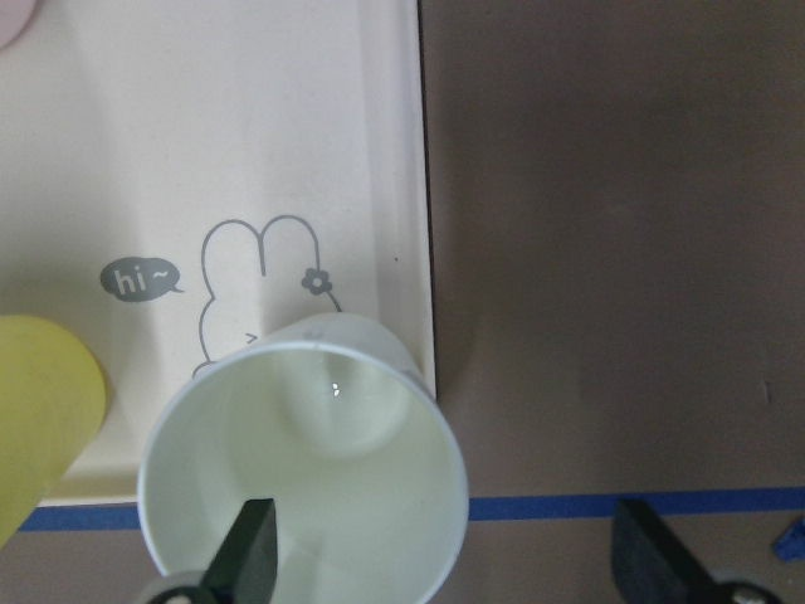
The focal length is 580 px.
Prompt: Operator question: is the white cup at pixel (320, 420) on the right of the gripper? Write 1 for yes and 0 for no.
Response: 0

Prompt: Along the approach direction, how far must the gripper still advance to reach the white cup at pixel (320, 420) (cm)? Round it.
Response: 6 cm

